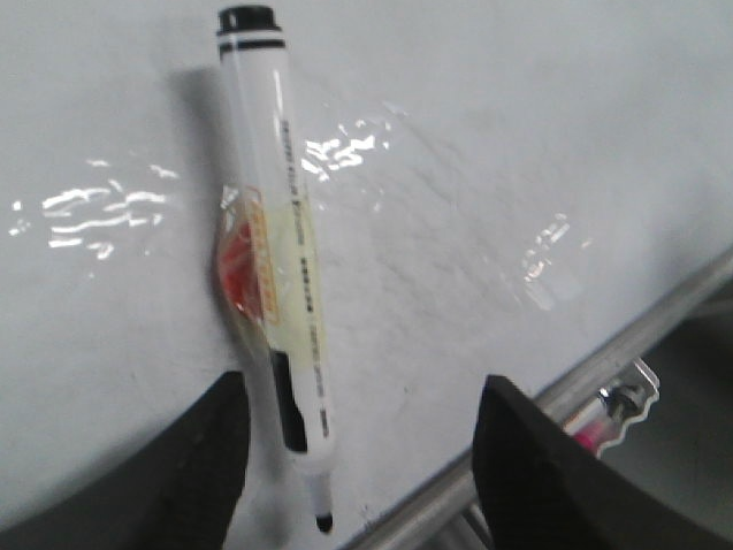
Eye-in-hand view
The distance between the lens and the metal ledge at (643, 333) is 32.3 cm.
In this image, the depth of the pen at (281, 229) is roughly 13.8 cm.
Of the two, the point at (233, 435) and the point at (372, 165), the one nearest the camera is the point at (233, 435).
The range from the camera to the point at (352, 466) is 20.2 cm.
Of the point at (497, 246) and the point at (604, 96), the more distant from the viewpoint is the point at (604, 96).
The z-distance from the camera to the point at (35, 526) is 6.5 cm.
